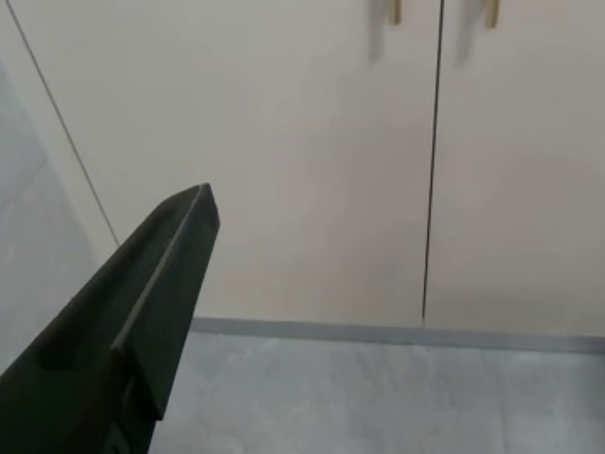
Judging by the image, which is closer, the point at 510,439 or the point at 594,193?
the point at 594,193

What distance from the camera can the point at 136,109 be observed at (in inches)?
22.20

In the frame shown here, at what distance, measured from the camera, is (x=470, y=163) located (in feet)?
1.744

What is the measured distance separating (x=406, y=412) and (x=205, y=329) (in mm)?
341

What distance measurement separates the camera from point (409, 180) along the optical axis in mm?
561

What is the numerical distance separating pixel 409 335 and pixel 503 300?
196mm

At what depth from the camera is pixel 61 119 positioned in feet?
1.940

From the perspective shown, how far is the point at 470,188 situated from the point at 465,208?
2.9 centimetres

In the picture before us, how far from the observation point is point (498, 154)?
519 millimetres

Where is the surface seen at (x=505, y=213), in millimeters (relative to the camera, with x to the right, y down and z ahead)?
(218, -14, 566)

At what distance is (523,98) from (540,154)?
2.67 inches

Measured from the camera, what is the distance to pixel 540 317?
668 mm

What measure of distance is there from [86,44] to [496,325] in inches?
22.39

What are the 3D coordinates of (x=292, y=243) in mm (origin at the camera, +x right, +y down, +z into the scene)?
(-11, 20, 654)

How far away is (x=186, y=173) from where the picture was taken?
0.607 metres

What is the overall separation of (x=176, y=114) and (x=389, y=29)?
0.229 metres

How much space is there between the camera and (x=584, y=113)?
0.468 m

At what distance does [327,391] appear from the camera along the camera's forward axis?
80.2cm

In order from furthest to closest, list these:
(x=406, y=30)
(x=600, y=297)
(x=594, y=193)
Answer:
(x=600, y=297) → (x=594, y=193) → (x=406, y=30)

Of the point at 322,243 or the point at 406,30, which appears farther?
the point at 322,243

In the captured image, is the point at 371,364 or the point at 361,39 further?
the point at 371,364

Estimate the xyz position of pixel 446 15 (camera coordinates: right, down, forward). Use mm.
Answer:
(119, -175, 439)

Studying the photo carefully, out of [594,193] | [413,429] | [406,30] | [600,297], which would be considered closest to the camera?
[406,30]
